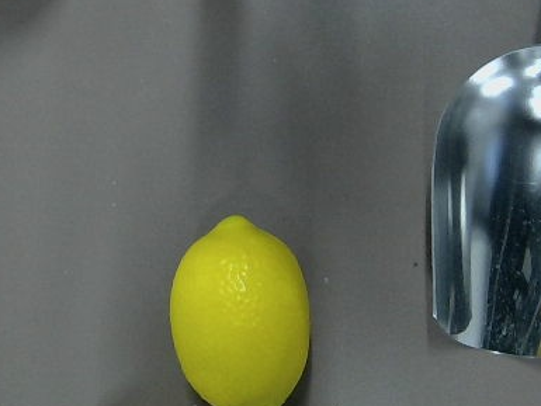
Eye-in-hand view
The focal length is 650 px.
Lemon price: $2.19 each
**Question:** What does the smooth yellow lemon at 240,321 measure across?
**Answer:** About 7.1 centimeters.

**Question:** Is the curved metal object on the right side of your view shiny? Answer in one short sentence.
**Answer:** Yes, the curved metal object is shiny.

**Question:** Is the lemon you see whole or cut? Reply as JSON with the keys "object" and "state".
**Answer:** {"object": "lemon", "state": "whole"}

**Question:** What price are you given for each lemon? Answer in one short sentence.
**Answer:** Each lemon costs $2.19.

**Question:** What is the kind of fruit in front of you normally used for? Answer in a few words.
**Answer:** Flavouring food and drinks

